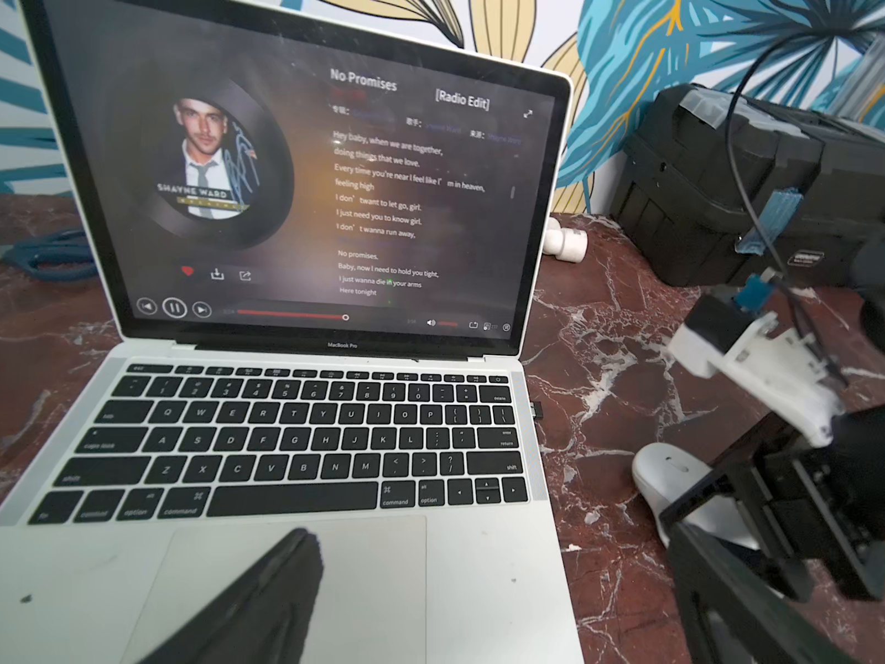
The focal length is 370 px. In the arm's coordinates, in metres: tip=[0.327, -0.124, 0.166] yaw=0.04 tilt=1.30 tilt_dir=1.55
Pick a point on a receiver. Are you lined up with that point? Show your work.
Receiver: at (536, 409)
Spot straight below the gripper: (430, 652)
Error right in the image ≈ 0.068 m
Error up in the image ≈ 0.147 m
Image right, in the arm's axes = (cos(yaw), sin(yaw)) = (cos(0.04), sin(0.04)) = (0.999, 0.040)
Image up, in the arm's axes = (-sin(yaw), cos(yaw)) = (-0.040, 0.999)
Move = error right · image right + error up · image up = 0.068 · (0.999, 0.040) + 0.147 · (-0.040, 0.999) = (0.062, 0.150) m
Goal = tip + move = (0.327, -0.124) + (0.062, 0.150) = (0.389, 0.026) m
Distance to move = √(0.062² + 0.150²) = 0.162 m
Lined up (within 0.02 m)? 0.162 ≥ 0.02, so no
